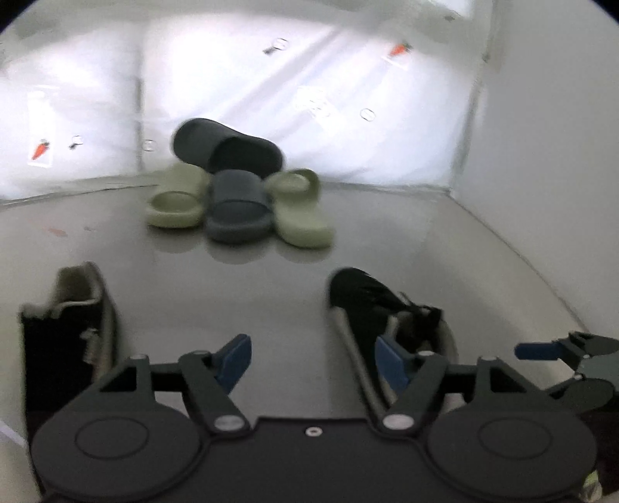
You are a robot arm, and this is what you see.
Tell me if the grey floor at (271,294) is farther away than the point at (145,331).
Yep.
